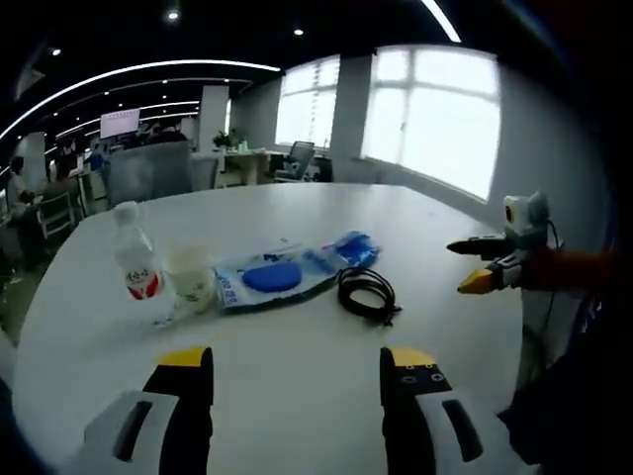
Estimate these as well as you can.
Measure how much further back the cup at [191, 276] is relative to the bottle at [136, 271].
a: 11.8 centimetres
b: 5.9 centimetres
b
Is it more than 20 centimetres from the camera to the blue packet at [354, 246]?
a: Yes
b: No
a
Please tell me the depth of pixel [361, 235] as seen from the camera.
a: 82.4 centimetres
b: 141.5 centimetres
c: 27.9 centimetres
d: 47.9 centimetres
d
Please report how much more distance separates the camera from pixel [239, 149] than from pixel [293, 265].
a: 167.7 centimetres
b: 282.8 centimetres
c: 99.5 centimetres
b
